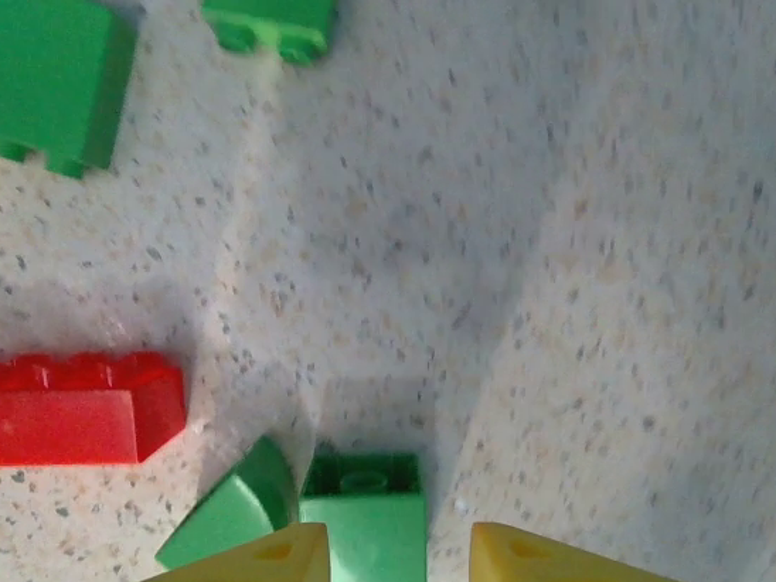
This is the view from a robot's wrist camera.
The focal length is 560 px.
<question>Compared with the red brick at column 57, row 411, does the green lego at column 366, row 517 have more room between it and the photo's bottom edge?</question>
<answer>no</answer>
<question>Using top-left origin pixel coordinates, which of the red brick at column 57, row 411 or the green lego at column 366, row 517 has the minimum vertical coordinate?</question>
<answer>the red brick</answer>
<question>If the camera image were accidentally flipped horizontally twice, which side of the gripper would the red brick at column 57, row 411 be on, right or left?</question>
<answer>left</answer>
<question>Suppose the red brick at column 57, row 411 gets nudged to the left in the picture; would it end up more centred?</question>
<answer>no</answer>
